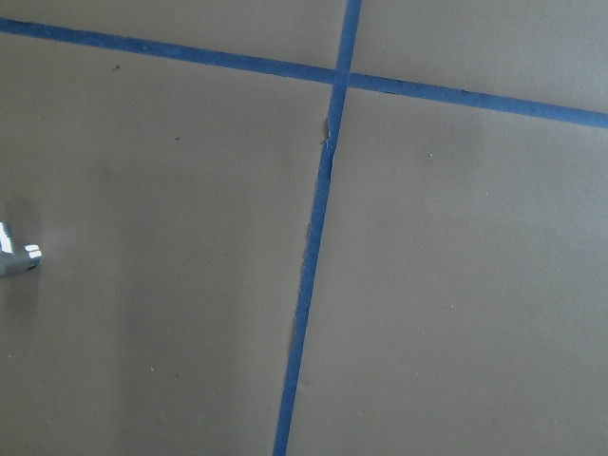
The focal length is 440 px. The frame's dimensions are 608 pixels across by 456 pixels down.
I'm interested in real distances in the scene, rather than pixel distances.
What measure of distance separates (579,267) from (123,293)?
0.341m

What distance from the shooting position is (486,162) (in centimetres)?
31.8

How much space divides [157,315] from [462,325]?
23.0 cm

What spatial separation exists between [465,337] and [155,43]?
313 mm

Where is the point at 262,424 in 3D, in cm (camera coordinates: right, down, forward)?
(-3.3, 15.3, 34.0)

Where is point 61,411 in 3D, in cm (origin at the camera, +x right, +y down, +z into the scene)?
(-19.0, 14.5, 34.1)

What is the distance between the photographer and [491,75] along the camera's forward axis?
0.311m

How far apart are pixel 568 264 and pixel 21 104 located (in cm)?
41.7

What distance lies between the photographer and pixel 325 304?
330 mm

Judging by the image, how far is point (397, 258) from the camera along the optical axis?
0.326 meters

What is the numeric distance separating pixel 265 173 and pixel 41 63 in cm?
17.9

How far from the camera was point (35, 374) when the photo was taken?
0.338m

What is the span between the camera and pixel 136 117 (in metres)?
0.317

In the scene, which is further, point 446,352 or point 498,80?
point 446,352

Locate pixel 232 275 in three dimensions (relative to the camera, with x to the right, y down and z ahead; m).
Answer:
(-0.055, 0.037, 0.329)

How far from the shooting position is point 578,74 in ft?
1.019

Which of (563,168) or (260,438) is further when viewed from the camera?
(260,438)

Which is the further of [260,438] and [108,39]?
[260,438]

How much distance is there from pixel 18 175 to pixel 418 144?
29.4 centimetres

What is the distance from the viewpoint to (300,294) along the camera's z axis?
329 mm

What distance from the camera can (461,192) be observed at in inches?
12.60
